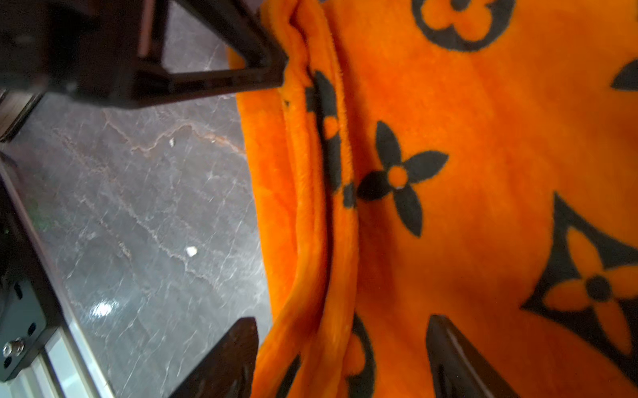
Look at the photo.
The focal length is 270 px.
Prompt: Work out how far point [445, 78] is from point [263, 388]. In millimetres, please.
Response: 161 millimetres

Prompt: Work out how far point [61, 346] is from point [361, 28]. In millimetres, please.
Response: 323 millimetres

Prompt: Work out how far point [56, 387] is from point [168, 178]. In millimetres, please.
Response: 181 millimetres

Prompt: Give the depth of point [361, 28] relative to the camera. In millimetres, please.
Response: 150 millimetres

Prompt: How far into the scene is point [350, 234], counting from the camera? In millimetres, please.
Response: 129 millimetres

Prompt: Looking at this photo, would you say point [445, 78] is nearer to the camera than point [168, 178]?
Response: yep

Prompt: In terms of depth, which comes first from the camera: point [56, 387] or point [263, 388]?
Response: point [263, 388]

